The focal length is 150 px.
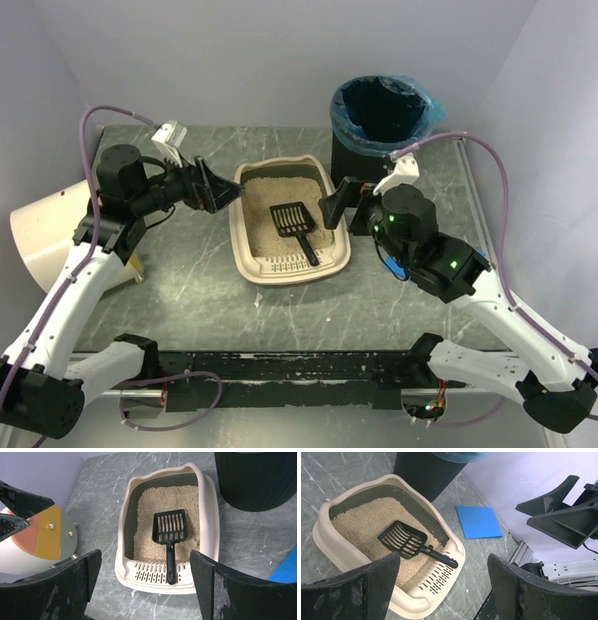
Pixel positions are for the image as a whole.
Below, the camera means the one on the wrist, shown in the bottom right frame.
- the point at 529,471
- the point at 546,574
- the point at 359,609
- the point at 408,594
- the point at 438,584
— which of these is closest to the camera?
the point at 359,609

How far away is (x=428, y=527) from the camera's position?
1.678 feet

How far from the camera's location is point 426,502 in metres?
0.432

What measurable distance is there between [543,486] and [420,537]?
1.917 feet

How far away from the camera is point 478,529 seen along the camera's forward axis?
66.7 cm

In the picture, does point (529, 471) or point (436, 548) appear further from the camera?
point (529, 471)

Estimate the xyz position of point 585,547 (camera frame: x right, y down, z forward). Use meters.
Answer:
(0.602, 0.048, 0.659)

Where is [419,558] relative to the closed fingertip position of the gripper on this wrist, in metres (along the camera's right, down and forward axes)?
(-0.084, 0.046, 0.308)

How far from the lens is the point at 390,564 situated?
0.126 m

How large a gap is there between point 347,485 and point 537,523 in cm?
51.7

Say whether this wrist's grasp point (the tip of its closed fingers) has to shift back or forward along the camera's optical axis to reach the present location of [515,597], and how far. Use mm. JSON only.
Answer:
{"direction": "back", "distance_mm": 64}

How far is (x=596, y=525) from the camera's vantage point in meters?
0.210

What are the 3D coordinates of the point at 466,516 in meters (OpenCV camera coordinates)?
(0.077, -0.090, 0.667)

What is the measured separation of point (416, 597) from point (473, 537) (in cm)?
36.8

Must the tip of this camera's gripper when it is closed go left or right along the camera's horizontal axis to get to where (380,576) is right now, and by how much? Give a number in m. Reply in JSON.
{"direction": "left", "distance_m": 0.043}

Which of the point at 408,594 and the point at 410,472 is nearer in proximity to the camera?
the point at 408,594

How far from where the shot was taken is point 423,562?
18.08 inches

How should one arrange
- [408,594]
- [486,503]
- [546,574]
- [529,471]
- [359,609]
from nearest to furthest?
[359,609] < [408,594] < [546,574] < [529,471] < [486,503]

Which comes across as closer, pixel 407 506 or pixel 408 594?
pixel 408 594

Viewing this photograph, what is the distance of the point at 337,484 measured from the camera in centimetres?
44.0

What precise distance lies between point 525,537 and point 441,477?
0.592 m

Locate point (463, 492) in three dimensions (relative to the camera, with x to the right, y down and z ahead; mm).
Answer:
(72, -218, 744)

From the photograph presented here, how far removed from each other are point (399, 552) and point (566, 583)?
1.745 feet

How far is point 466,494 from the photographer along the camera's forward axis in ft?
2.462

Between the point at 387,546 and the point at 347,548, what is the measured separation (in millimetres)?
120

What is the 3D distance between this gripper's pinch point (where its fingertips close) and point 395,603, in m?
0.240

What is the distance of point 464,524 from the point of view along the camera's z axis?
641 millimetres
